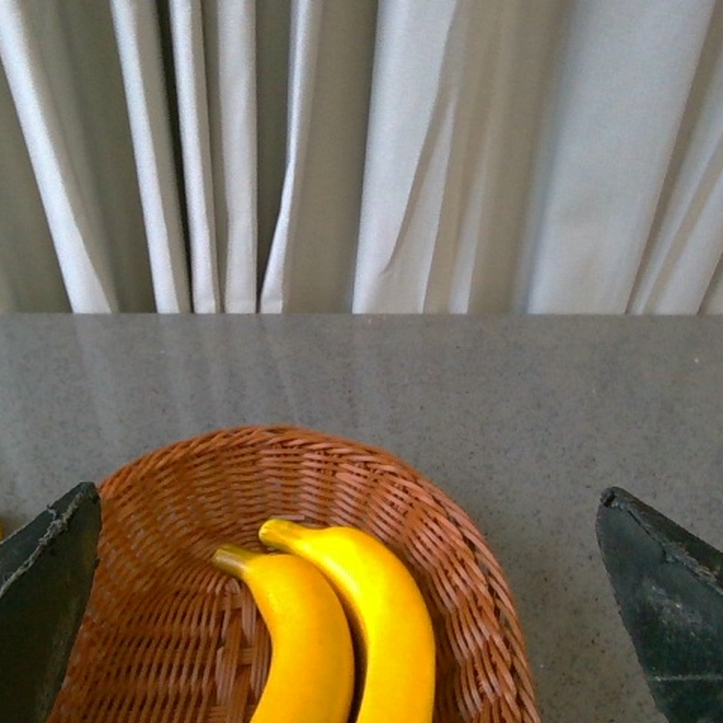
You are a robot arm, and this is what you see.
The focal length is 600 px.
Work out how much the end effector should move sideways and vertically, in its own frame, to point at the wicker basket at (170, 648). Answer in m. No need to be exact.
0.08 m to the left and 0.22 m down.
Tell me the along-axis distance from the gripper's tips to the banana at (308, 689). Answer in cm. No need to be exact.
7 cm.
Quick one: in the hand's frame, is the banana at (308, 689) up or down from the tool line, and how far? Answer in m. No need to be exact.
0.17 m down.
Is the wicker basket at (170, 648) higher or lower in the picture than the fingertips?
Lower.
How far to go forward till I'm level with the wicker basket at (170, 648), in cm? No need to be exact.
13 cm.
